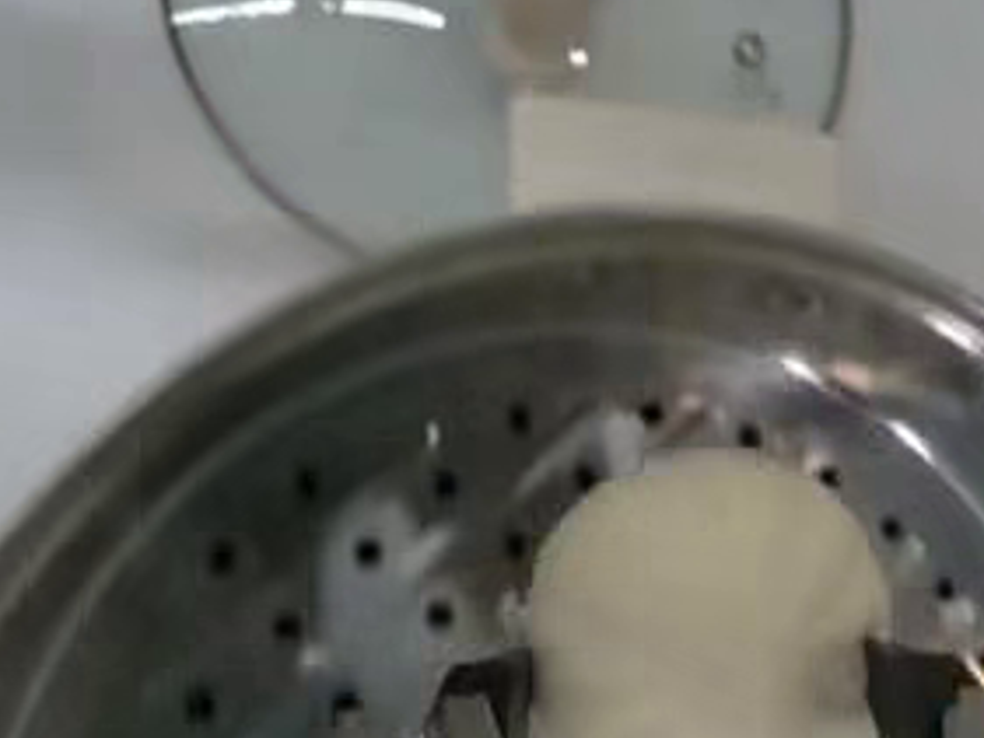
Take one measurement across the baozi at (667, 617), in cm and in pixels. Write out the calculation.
Actual size ≈ 7.6 cm
Edges: (527, 617), (891, 617)
Apparent size = 891 − 527 = 364 px
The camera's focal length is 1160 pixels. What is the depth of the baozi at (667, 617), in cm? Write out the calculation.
Distance from the camera = focal length × actual size ÷ apparent size = 1160 × 7.6 ÷ 364 = 24.2 cm
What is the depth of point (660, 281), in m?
0.271
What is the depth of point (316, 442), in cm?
27.6
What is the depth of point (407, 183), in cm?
45.1
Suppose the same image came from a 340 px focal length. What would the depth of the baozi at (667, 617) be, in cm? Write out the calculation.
Distance from the camera = focal length × actual size ÷ apparent size = 340 × 7.6 ÷ 364 = 7.1 cm
